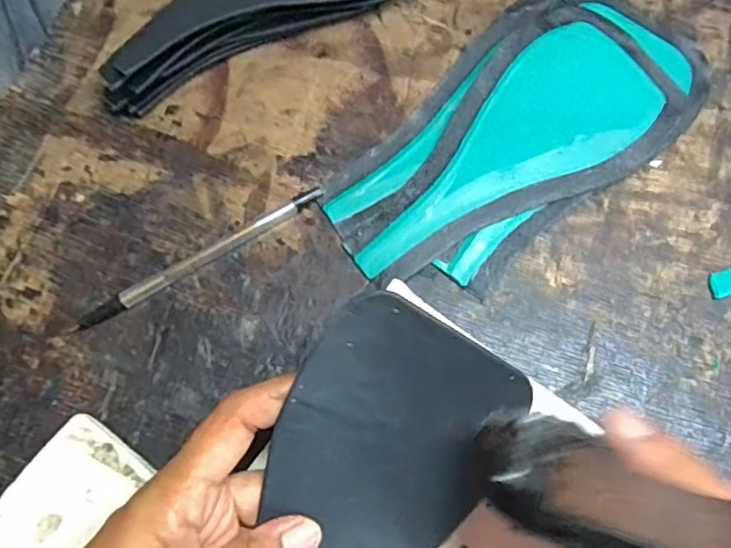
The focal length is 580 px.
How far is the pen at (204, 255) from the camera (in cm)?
31.0
